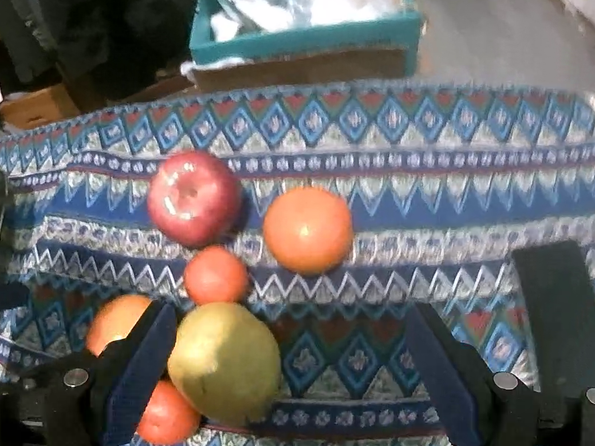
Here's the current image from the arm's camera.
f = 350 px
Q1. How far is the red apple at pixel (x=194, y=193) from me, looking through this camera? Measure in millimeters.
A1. 242 millimeters from the camera.

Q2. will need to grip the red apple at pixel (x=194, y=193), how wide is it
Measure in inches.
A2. 2.6 inches

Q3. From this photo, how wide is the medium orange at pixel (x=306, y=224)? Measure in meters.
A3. Best guess: 0.060 meters.

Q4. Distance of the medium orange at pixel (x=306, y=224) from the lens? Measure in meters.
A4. It's about 0.228 meters away.

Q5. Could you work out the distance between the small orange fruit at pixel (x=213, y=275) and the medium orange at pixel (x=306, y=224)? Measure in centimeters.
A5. About 6.9 centimeters.

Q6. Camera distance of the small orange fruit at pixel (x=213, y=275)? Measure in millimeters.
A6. 226 millimeters from the camera.

